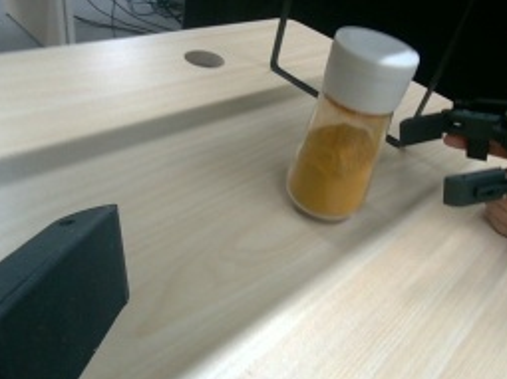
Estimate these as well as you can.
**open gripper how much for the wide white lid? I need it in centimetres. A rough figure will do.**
approx. 5 cm

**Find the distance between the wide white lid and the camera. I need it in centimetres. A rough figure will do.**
approx. 27 cm

